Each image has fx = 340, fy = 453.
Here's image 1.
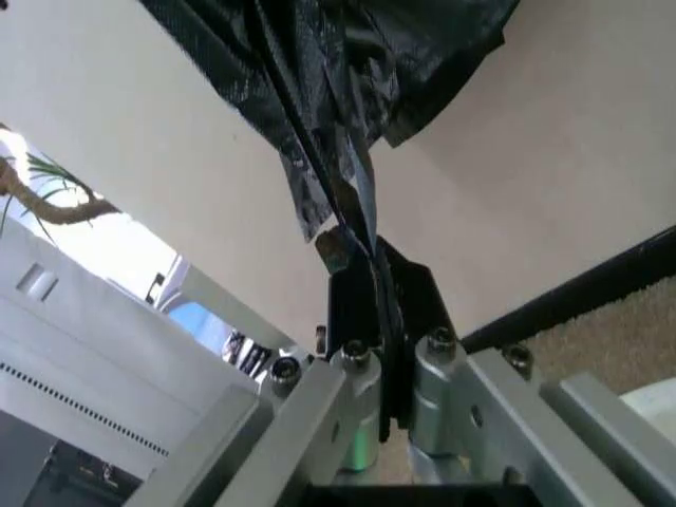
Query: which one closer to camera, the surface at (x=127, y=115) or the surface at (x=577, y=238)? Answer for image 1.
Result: the surface at (x=577, y=238)
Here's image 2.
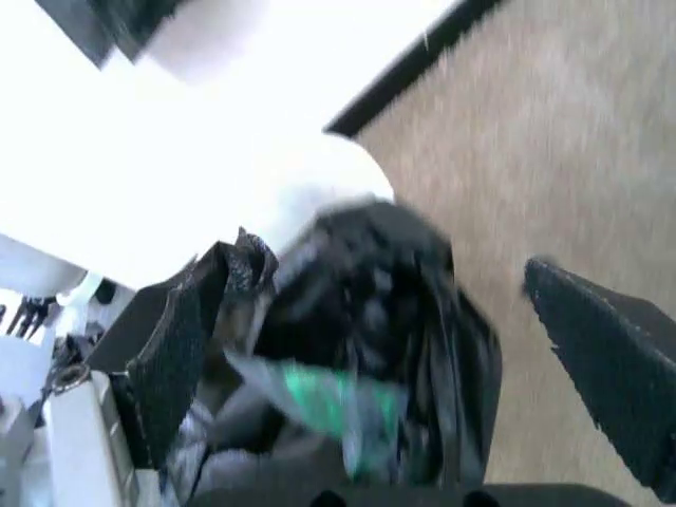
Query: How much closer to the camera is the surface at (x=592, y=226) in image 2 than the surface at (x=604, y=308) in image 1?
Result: 62 millimetres
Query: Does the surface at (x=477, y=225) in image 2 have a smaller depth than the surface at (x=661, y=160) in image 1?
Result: no
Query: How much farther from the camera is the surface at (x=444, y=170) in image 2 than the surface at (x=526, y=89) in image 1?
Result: 198 millimetres
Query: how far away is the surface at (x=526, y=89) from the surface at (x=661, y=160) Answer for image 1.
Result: 152 millimetres
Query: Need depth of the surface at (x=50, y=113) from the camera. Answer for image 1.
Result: 525 millimetres
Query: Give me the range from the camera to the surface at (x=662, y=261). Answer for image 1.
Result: 404 millimetres
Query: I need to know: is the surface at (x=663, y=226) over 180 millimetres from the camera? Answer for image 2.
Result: yes
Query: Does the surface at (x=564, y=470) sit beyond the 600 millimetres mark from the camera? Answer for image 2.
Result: no
